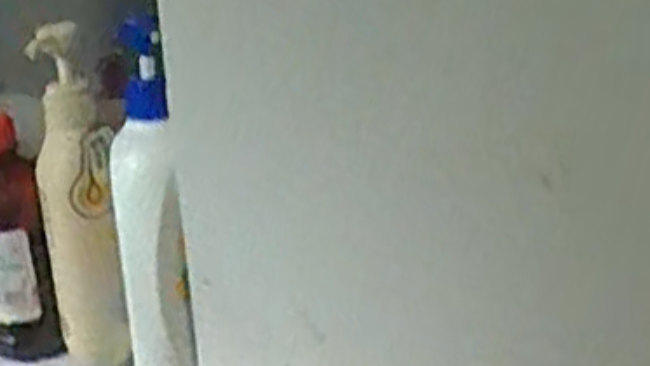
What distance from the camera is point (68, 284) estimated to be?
74.1 cm

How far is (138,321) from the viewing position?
0.72m

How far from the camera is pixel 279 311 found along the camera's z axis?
0.69 meters

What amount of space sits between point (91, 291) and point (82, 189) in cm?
7.6

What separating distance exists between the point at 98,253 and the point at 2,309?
10.1 cm

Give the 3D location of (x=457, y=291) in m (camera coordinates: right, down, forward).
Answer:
(0.076, 0.063, 0.627)

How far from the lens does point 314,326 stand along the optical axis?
0.69 meters

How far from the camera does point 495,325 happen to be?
63.0 cm

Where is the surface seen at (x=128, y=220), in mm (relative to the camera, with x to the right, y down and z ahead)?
(-131, 25, 711)

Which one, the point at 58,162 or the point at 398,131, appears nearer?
the point at 398,131

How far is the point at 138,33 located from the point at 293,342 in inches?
8.79

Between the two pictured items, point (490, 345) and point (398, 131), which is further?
point (490, 345)

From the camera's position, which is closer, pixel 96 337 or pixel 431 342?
pixel 431 342

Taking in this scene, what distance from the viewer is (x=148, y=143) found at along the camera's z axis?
2.266 ft

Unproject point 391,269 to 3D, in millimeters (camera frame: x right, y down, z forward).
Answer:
(39, 51, 640)

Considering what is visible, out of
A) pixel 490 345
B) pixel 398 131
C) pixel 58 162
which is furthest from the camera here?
pixel 58 162

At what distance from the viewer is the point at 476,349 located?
0.65 metres

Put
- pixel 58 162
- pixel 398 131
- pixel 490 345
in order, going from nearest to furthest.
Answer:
pixel 398 131 < pixel 490 345 < pixel 58 162

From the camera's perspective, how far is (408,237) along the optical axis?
61.6 centimetres

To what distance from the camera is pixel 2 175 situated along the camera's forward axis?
2.444 ft

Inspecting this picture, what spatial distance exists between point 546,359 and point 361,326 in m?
0.12

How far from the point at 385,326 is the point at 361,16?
0.784ft

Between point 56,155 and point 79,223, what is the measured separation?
0.05 meters
